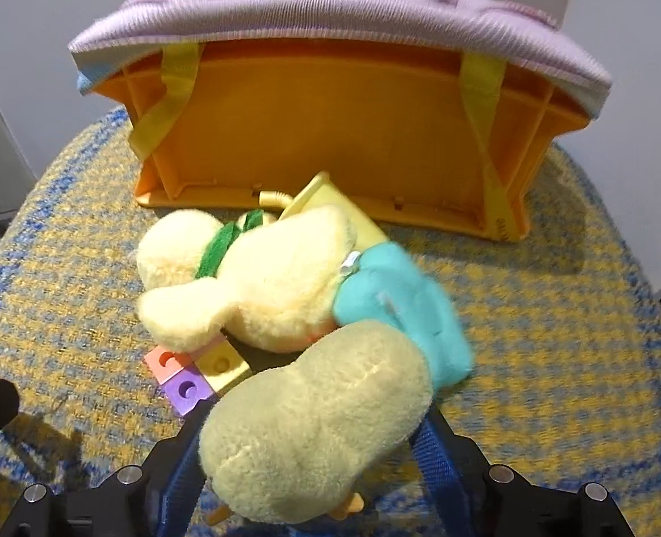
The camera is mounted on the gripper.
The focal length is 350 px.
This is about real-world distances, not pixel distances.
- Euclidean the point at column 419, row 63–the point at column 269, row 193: 5.2 in
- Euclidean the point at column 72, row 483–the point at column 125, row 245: 6.3 in
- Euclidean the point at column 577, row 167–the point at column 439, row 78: 10.5 in
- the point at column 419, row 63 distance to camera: 5.6 in
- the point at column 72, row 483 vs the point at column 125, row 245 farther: the point at column 125, row 245
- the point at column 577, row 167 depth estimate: 11.8 in
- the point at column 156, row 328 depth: 5.4 in
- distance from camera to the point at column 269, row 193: 9.1 in
